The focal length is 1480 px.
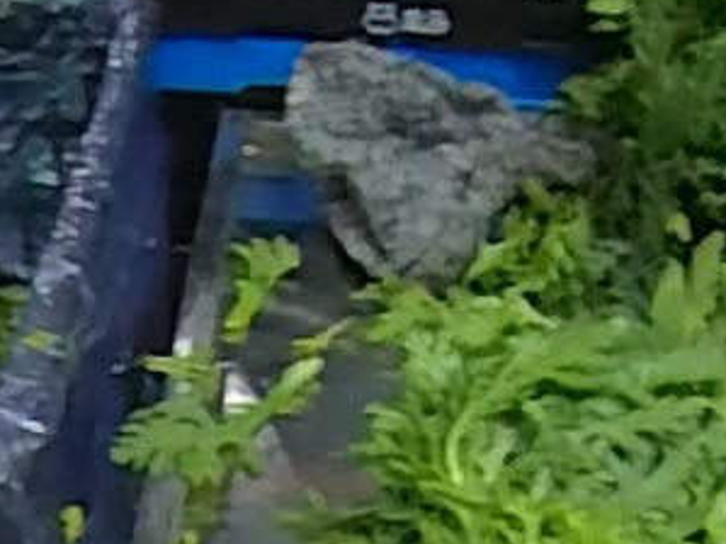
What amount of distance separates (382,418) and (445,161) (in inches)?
12.57

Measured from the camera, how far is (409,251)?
0.85 metres

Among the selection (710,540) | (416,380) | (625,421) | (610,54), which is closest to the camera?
(710,540)

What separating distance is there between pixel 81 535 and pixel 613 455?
26.1 cm

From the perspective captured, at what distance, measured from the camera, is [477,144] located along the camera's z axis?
0.87m

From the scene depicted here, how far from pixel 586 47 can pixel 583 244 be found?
0.796 ft

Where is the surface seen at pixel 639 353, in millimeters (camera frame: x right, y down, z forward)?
(105, 31, 552)

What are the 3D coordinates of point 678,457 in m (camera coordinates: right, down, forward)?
(0.112, 0.066, 0.516)

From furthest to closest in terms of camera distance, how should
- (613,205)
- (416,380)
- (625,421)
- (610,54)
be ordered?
(610,54)
(613,205)
(416,380)
(625,421)

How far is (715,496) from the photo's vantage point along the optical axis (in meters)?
0.49

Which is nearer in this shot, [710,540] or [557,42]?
[710,540]

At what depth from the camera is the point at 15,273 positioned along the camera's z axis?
3.263 feet

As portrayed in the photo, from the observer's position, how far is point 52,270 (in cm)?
68.1

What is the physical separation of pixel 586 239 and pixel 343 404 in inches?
6.30

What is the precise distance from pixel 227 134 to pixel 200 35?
67 mm

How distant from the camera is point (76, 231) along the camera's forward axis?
0.70 meters

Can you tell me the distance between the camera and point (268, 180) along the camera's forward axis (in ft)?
3.26

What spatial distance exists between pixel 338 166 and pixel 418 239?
6.5cm

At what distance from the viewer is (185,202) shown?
1.00 meters

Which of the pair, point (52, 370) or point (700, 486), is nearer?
point (700, 486)

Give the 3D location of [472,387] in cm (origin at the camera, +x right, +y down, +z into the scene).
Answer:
(4.1, 4.3, 55.2)

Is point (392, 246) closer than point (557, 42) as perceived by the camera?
Yes

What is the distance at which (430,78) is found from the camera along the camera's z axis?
88.4 cm
